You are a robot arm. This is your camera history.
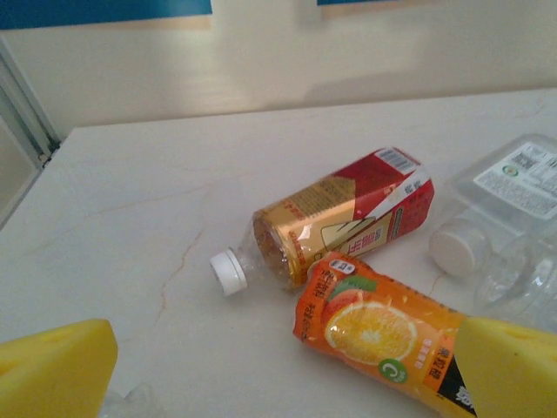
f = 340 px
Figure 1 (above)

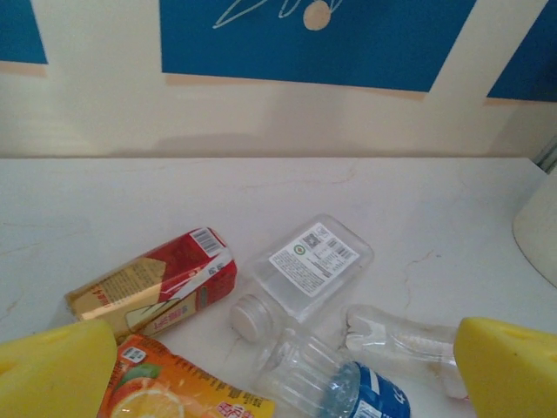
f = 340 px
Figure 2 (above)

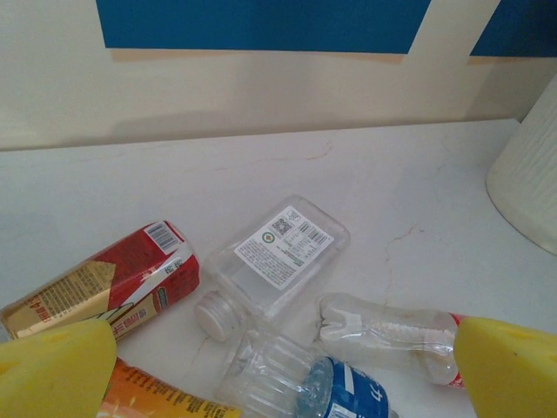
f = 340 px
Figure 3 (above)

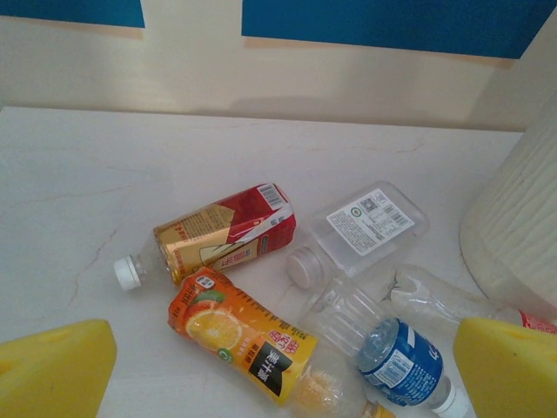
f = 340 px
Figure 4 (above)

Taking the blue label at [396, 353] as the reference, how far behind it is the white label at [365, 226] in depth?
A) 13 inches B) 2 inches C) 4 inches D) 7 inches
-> C) 4 inches
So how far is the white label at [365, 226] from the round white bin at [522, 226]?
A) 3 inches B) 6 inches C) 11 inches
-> B) 6 inches
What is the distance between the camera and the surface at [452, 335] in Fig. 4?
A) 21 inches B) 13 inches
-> B) 13 inches
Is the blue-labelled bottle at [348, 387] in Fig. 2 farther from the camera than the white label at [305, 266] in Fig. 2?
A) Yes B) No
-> B) No
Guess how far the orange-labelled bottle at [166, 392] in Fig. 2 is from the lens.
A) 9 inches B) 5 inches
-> A) 9 inches
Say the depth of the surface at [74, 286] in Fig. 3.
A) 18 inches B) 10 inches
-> B) 10 inches
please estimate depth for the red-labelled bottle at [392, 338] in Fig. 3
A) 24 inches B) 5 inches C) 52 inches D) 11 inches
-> D) 11 inches
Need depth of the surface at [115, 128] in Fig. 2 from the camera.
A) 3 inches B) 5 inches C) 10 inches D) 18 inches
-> D) 18 inches
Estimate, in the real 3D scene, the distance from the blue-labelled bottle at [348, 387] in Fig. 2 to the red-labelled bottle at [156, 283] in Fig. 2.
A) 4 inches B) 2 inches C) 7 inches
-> C) 7 inches
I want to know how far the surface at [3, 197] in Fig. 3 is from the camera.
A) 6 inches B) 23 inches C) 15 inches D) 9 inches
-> C) 15 inches
